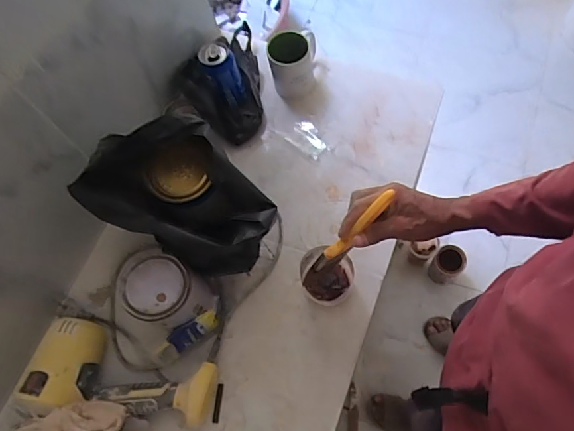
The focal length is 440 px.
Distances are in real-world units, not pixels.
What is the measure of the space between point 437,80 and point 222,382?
5.090 ft

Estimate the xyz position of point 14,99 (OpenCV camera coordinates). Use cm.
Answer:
(-33.6, -14.4, 62.4)

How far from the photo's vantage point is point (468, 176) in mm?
1622

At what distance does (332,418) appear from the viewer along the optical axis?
67.2cm

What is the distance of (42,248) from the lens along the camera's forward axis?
0.731 metres

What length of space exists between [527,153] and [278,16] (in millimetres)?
1150

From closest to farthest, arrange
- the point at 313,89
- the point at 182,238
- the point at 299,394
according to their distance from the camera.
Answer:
the point at 182,238 < the point at 299,394 < the point at 313,89

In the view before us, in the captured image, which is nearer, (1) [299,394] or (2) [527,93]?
(1) [299,394]

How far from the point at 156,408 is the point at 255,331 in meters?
0.180

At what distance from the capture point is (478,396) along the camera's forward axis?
1.267 ft

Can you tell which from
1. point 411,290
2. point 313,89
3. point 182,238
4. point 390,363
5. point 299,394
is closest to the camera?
point 182,238

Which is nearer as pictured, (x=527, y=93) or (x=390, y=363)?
(x=390, y=363)

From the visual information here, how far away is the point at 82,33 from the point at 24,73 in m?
0.121

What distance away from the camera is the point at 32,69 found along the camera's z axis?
0.639m

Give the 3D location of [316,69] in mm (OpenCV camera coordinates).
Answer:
(68, -303, 953)

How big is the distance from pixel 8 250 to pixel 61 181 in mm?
124

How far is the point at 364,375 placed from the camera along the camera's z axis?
1317 mm

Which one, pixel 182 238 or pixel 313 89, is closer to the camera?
pixel 182 238

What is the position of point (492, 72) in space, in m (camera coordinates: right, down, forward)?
(0.825, -0.570, 1.714)

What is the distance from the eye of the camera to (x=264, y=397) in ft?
2.274

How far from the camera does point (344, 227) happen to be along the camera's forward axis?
0.565 m

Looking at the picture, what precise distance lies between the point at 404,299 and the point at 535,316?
124.9cm

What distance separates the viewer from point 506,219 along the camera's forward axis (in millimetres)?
483
